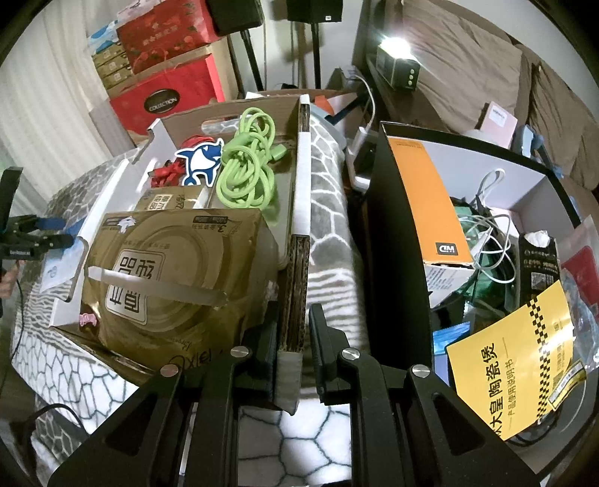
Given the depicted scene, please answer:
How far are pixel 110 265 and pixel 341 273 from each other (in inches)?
6.10

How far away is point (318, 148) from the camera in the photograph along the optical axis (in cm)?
24.0

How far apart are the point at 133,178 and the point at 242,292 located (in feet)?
0.614

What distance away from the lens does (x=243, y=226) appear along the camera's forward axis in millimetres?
110

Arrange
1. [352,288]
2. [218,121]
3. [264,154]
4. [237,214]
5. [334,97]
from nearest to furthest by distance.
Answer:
[237,214], [352,288], [264,154], [218,121], [334,97]

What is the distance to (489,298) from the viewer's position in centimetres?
15.5

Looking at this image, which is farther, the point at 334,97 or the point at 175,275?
the point at 334,97

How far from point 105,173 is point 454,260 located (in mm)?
463

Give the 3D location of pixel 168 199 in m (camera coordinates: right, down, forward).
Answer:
(-0.108, -0.043, 0.175)

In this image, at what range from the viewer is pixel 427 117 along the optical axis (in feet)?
1.037

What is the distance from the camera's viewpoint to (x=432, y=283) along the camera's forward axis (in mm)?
121

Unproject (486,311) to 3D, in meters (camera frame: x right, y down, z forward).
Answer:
(0.175, 0.056, 0.149)

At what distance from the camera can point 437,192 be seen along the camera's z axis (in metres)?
0.140

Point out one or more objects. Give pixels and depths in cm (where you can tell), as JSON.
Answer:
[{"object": "black bin", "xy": [397, 232], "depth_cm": 14.8}, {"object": "orange carton", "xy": [431, 195], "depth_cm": 13.9}, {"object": "green cable", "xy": [247, 169]}, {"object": "gold tissue pack", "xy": [169, 270], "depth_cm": 9.9}, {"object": "mask bag", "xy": [60, 268]}, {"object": "yellow leaflet", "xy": [509, 371]}]

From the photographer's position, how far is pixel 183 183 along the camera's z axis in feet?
0.662

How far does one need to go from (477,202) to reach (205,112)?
1.132 ft

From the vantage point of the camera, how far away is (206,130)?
0.746ft

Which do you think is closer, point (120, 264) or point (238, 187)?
point (120, 264)
